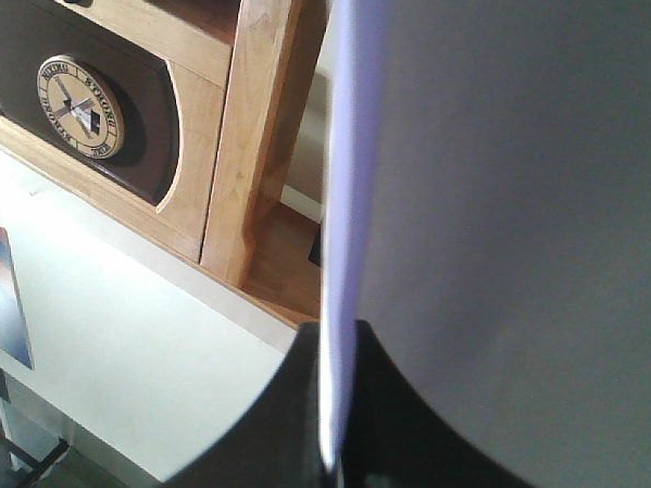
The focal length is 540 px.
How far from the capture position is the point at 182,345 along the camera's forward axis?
3.442 ft

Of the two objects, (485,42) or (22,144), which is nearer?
(485,42)

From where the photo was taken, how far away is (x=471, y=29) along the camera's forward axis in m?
0.302

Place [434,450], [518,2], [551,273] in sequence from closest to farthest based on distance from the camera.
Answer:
[434,450] → [518,2] → [551,273]

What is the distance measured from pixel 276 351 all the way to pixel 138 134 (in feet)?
1.349

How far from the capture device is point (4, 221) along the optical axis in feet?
3.603

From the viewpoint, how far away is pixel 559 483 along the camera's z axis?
371mm

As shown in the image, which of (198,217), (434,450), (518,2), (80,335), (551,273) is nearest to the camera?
(434,450)

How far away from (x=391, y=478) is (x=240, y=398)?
1.042 m

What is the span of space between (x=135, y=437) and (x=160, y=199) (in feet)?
2.838

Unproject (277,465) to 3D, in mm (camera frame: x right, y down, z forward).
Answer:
(-6, 28, 69)

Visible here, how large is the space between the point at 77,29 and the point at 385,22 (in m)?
0.564

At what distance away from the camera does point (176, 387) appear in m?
1.160

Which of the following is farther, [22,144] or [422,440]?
[22,144]

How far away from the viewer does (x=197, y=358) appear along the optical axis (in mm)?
1048

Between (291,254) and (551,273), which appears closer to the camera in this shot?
(551,273)

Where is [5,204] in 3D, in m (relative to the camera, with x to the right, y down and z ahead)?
(-0.620, -0.077, 1.061)

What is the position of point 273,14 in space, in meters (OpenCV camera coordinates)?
(-0.055, -0.243, 0.565)

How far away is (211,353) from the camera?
1.016 meters

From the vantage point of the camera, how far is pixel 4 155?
0.985 meters

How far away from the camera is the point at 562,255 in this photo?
324 millimetres

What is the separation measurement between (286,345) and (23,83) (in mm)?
570

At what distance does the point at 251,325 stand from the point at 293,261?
0.129 m
